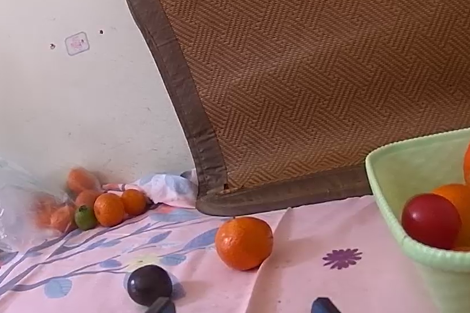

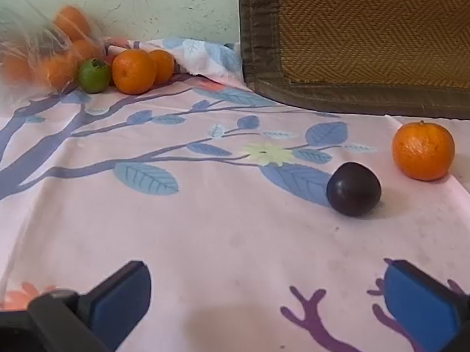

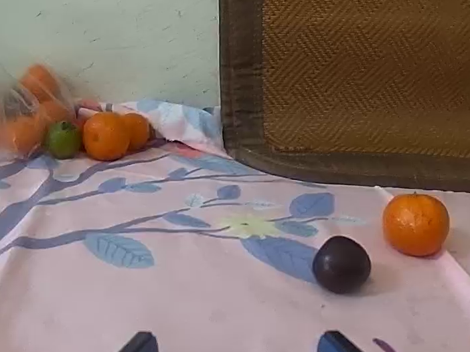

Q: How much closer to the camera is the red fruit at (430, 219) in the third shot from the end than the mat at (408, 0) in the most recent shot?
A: 21.3 centimetres
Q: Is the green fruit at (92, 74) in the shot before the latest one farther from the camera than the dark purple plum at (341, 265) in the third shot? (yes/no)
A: yes
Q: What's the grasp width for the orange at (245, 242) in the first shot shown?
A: 3.9 centimetres
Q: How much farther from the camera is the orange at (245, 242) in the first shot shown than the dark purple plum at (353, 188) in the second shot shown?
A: 4.1 centimetres
